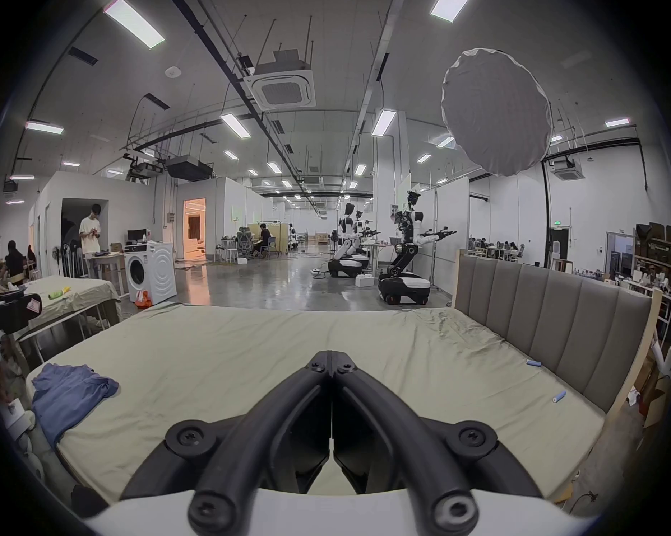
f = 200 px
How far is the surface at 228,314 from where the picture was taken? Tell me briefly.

It's 0.99 m away.

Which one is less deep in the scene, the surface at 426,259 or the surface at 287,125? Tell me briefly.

The surface at 426,259 is nearer the lens.

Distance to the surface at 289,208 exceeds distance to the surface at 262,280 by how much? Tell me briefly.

Something like 3.88 m.

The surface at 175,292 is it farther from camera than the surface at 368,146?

No

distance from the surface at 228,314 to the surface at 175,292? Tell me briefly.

Around 2.44 m, point to point.

